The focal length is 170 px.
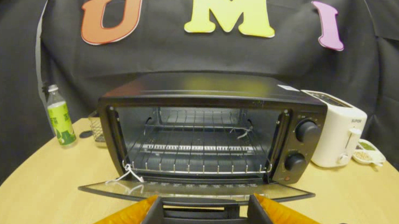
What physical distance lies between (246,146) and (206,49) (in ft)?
1.377

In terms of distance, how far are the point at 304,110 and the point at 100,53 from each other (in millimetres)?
694

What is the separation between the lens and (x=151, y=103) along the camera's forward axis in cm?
21.2

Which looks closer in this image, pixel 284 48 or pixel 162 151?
pixel 162 151

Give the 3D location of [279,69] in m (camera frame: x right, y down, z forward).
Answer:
(0.309, -0.197, 0.612)

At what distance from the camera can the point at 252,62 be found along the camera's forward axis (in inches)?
23.76

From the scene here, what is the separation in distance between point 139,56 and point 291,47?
589 millimetres

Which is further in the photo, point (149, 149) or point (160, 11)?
point (160, 11)

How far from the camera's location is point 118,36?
55.3 centimetres

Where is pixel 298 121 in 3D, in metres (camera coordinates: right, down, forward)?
(0.133, 0.011, 0.209)

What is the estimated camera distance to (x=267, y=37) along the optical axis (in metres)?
0.581

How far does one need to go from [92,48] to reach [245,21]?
60.4 centimetres

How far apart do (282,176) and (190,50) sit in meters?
0.538

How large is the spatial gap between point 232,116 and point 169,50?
36.0cm

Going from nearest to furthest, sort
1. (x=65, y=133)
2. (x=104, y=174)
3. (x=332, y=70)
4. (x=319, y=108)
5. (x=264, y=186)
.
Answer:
(x=319, y=108)
(x=264, y=186)
(x=104, y=174)
(x=65, y=133)
(x=332, y=70)

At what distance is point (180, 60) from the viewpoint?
59.7 cm

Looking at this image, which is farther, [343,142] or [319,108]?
[343,142]

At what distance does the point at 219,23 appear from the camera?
56.9 cm

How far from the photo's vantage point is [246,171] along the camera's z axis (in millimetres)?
285

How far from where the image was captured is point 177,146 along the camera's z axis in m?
0.369

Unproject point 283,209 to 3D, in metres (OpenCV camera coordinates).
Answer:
(0.063, 0.082, 0.098)

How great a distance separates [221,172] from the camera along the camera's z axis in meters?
0.284

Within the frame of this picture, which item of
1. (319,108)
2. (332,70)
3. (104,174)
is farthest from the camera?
(332,70)
